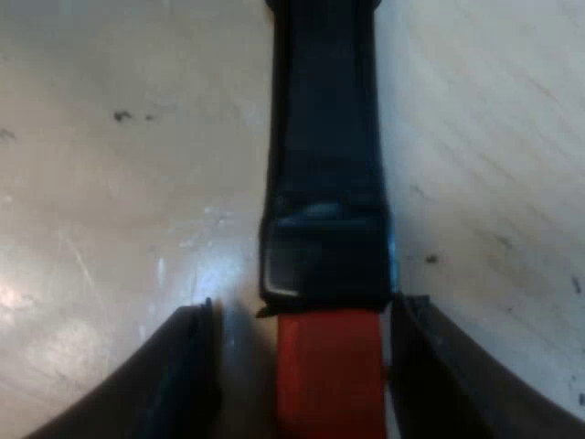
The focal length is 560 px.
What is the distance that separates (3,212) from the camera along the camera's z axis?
126mm

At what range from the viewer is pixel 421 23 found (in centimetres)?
13.9

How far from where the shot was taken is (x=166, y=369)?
0.296 ft

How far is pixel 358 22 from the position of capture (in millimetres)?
115

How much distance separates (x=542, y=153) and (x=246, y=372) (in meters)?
0.089

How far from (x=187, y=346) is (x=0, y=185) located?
0.203ft

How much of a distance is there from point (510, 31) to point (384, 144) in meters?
0.044

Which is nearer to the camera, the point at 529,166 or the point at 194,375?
the point at 194,375

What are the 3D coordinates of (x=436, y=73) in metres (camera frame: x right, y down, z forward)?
(0.033, -0.038, 0.138)

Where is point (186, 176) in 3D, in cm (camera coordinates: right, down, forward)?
(-2.7, -1.2, 13.0)

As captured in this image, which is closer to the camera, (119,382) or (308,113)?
(119,382)

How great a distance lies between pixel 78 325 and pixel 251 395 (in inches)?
1.63

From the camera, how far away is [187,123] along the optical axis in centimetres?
13.2

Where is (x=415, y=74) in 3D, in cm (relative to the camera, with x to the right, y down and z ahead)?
(2.8, -3.8, 13.8)

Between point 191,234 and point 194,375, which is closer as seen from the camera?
point 194,375

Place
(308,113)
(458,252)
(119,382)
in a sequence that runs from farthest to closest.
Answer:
(458,252) > (308,113) > (119,382)

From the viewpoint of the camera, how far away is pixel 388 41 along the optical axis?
0.138m

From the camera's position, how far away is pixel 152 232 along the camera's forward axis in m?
0.128

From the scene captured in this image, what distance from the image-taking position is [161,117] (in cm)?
13.1

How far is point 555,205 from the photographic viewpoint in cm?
13.6

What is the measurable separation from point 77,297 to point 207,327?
3.1cm

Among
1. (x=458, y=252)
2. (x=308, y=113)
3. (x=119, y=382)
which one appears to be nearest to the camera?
(x=119, y=382)

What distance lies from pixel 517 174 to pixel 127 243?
0.308 feet
